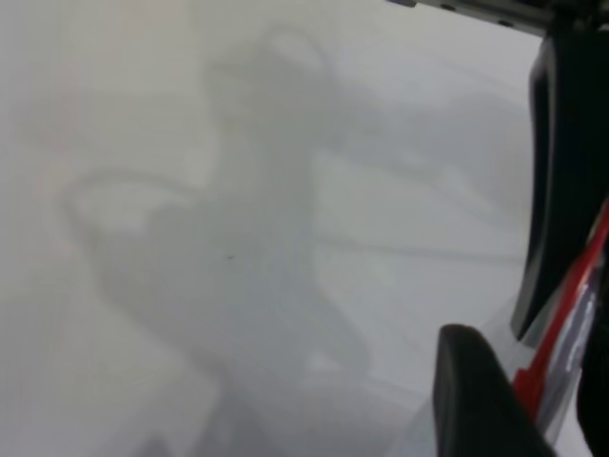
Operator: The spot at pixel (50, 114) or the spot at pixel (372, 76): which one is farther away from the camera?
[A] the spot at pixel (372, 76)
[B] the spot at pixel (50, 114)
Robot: A
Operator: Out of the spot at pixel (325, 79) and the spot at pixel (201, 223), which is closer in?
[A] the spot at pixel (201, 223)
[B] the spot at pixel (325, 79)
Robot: A
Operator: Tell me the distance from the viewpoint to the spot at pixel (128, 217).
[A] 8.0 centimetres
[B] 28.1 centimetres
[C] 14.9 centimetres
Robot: B
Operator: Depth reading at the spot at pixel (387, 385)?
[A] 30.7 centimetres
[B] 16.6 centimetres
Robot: A
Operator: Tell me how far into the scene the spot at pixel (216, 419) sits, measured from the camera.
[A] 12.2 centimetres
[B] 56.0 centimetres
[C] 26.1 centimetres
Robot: C
